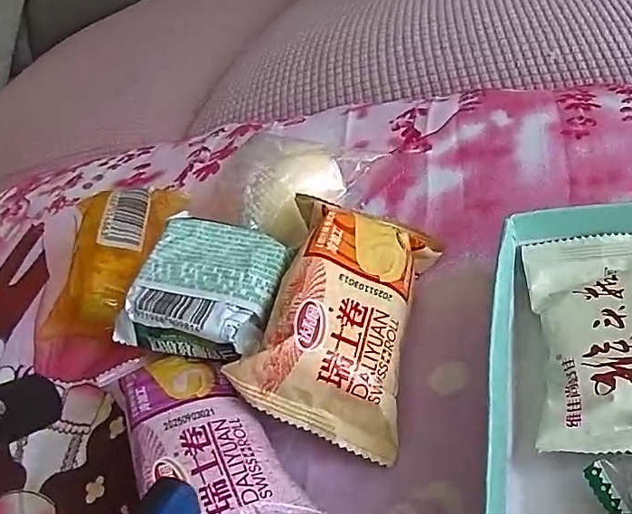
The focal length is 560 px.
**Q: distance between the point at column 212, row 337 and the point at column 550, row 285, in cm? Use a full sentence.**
Measured point to point, the point at column 212, row 337 and the point at column 550, row 285 are 12.6 cm apart.

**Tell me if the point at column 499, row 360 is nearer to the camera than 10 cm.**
no

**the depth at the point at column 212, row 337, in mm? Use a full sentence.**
Along the camera's viewing axis, the point at column 212, row 337 is 201 mm out.

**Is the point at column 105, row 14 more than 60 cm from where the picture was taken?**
yes

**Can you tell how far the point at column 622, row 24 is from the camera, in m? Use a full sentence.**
The z-distance from the camera to the point at column 622, row 24 is 0.329 m.

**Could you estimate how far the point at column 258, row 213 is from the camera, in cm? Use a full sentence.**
Looking through the camera, the point at column 258, row 213 is about 24.6 cm away.

